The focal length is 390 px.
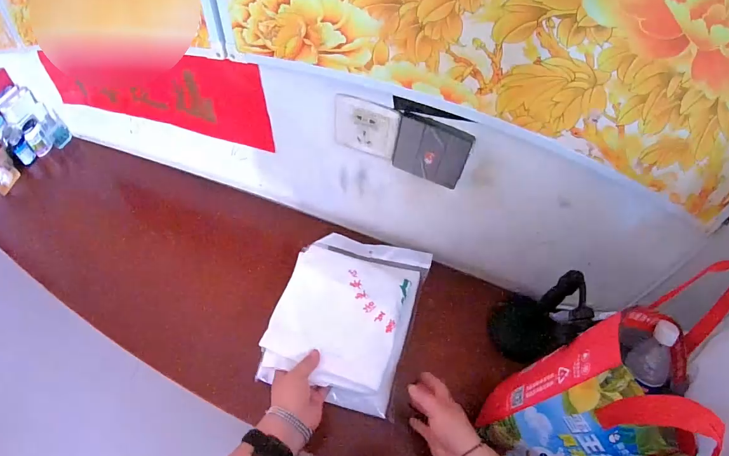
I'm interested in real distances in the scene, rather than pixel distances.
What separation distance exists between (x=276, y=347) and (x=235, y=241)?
32.1 cm

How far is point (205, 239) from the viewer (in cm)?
75.9

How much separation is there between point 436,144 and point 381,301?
9.38 inches

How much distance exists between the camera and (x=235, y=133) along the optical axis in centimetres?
58.3

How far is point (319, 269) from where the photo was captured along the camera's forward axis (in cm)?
58.0

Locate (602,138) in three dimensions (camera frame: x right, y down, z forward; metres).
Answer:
(0.234, -0.095, 0.330)

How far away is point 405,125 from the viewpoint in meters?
0.444

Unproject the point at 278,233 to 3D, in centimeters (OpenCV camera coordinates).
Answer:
(-16.6, 1.0, 74.9)

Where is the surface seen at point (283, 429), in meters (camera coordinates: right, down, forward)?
(-0.092, 0.226, 0.393)

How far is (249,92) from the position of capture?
1.628 ft

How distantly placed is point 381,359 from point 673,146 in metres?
0.444

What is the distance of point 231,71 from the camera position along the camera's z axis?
18.55 inches

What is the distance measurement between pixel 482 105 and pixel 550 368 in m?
0.293

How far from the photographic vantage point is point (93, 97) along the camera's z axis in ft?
2.104

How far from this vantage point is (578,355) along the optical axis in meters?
0.343

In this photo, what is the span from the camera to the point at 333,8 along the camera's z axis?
335 millimetres
